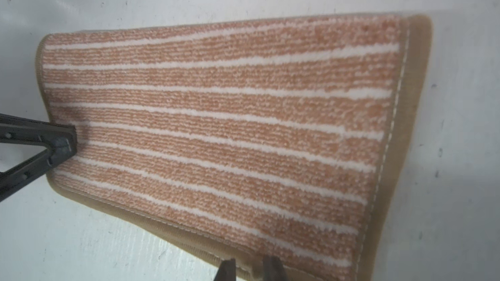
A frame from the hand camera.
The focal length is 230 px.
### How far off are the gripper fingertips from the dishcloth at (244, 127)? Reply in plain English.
Measured at the fingertips, my distance to the dishcloth is 2.3 in.

